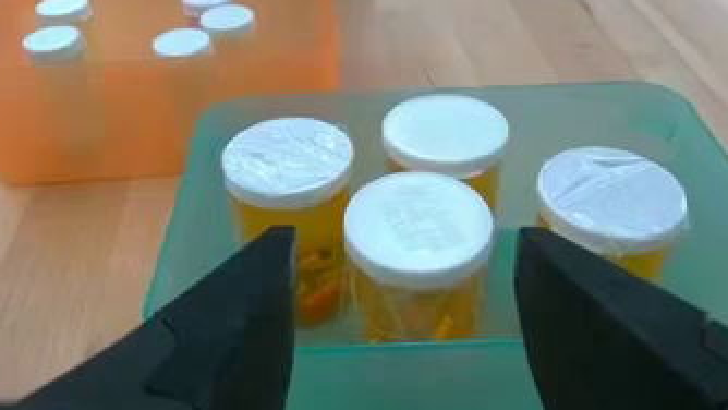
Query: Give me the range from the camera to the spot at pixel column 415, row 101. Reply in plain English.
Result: Along the camera's viewing axis, the spot at pixel column 415, row 101 is 10.9 inches out.
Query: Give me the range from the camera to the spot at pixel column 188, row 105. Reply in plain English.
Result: Along the camera's viewing axis, the spot at pixel column 188, row 105 is 12.8 inches out.
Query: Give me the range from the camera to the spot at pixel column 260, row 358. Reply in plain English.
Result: Along the camera's viewing axis, the spot at pixel column 260, row 358 is 3.2 inches out.
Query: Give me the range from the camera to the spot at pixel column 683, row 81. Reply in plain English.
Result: Along the camera's viewing axis, the spot at pixel column 683, row 81 is 16.4 inches out.
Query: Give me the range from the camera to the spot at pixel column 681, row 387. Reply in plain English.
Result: Along the camera's viewing axis, the spot at pixel column 681, row 387 is 2.7 inches out.
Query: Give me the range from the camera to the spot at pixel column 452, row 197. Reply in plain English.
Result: Along the camera's viewing axis, the spot at pixel column 452, row 197 is 9.0 inches out.
